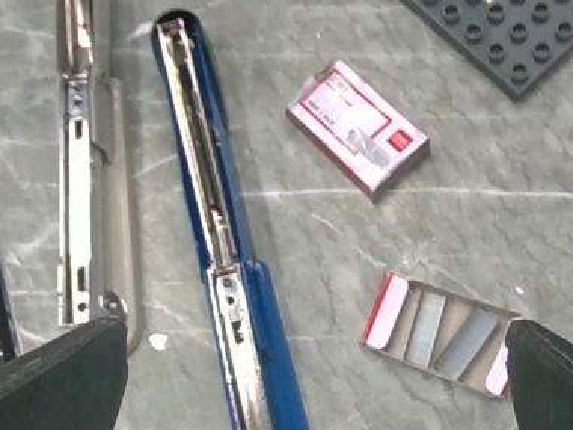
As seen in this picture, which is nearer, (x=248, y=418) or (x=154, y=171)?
(x=248, y=418)

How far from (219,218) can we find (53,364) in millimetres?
208

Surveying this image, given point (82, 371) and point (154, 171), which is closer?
point (82, 371)

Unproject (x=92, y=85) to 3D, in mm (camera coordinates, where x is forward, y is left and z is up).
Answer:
(355, 100, 67)

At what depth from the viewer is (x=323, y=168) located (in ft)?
1.125

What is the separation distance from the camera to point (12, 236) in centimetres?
36.9

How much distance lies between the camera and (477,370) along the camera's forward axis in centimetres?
29.8

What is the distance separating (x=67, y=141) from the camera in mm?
349

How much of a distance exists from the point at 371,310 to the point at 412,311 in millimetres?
21

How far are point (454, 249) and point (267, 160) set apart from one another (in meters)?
0.108

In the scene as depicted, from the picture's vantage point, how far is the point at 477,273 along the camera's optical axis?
31.3 cm

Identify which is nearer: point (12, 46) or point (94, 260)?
point (94, 260)

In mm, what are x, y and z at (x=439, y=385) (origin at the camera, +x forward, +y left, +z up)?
(303, -73, -81)

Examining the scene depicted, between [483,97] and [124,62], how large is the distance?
0.201 meters

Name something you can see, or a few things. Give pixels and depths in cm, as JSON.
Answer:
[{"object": "metal channel", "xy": [237, 301], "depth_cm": 30.7}]

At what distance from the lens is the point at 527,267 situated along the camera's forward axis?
308 millimetres

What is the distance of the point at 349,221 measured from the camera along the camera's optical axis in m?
0.333

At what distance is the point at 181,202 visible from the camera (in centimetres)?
35.4
